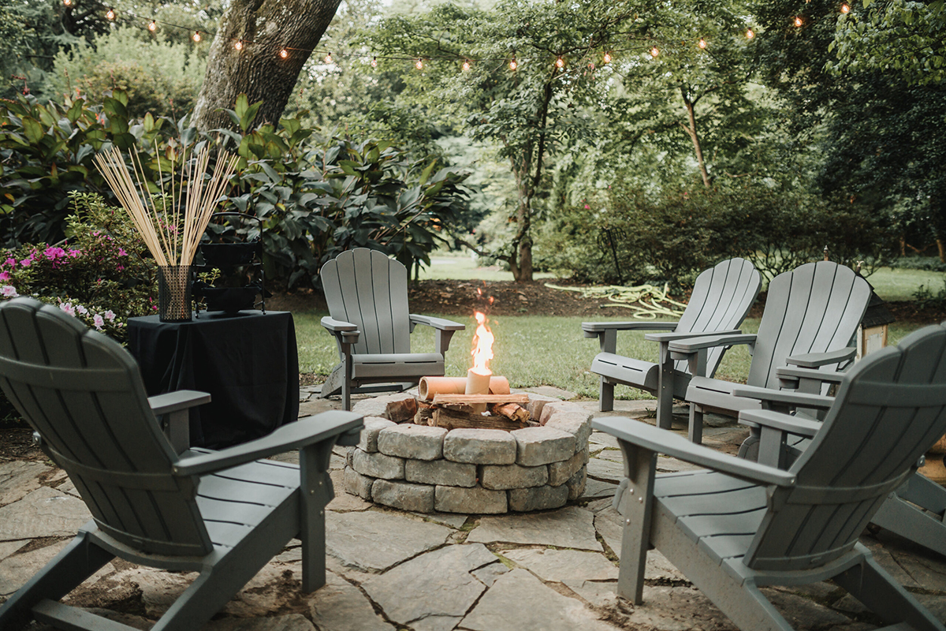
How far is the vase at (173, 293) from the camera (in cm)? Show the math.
Edge pixels: (175, 265), (175, 322)
Actual size ≈ 26.0 cm
Size in pixels = 322 - 265 = 57 px
Focal length ≈ 630 px
Distance = focal length · actual size / size in pixels = 630 · 26.0 / 57 = 287.4 cm
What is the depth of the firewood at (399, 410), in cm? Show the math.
Edge pixels: (385, 408), (417, 408)
Actual size ≈ 14.6 cm
Size in pixels = 417 - 385 = 32 px
Distance = focal length · actual size / size in pixels = 630 · 14.6 / 32 = 287.4 cm
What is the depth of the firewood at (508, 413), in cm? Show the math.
Edge pixels: (493, 404), (529, 418)
Actual size ≈ 16.5 cm
Size in pixels = √((529 - 493)² + (418 - 404)²) = 39 px
Distance = focal length · actual size / size in pixels = 630 · 16.5 / 39 = 266.5 cm
